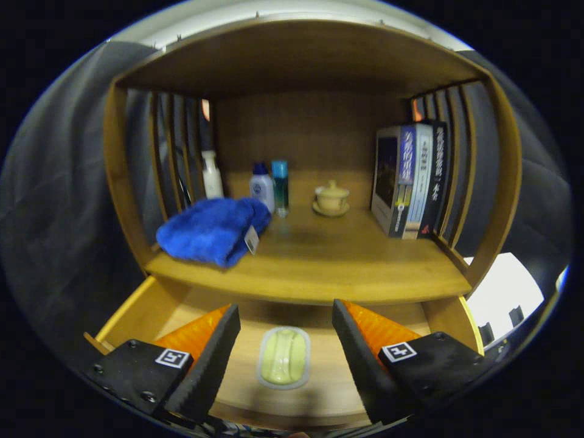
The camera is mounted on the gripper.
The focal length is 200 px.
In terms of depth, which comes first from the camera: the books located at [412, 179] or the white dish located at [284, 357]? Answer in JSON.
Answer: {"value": "white dish"}
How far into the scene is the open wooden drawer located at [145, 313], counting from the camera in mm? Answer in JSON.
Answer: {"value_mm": 235}
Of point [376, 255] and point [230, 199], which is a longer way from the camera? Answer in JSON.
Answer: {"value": "point [230, 199]"}
